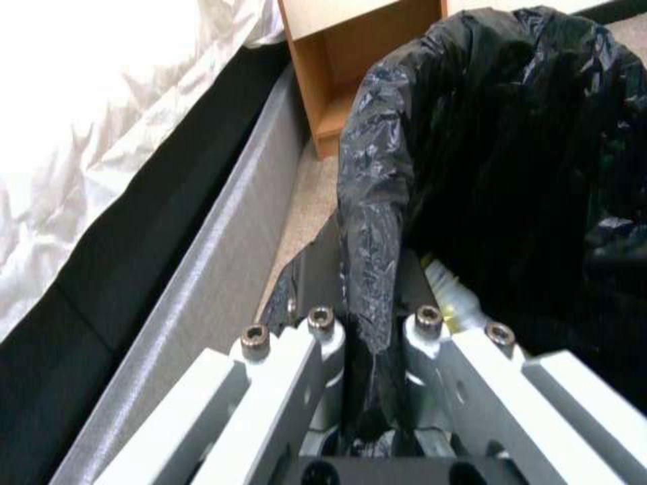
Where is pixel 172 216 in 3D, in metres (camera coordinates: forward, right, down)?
(0.547, -0.250, -0.031)

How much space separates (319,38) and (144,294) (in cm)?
83.6

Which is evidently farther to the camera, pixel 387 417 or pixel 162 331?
pixel 162 331

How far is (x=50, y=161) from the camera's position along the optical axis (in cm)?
33.0

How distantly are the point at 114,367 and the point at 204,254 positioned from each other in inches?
7.29

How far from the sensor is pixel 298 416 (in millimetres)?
75

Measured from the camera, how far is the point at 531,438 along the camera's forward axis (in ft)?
0.185

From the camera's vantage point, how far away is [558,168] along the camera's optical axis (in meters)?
0.179

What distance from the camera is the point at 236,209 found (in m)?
0.656

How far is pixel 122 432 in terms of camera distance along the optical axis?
38.8 centimetres

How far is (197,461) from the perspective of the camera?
6.8 cm

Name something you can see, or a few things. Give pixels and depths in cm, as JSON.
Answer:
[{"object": "bag", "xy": [367, 223], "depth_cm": 10.3}]

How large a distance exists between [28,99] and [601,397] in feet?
1.469

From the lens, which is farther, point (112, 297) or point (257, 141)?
point (257, 141)

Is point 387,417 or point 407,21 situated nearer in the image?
point 387,417

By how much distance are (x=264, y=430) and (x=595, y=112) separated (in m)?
0.194

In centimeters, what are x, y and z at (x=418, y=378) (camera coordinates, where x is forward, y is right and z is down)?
(8.9, 2.6, 2.8)

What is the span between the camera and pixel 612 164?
17.0 centimetres
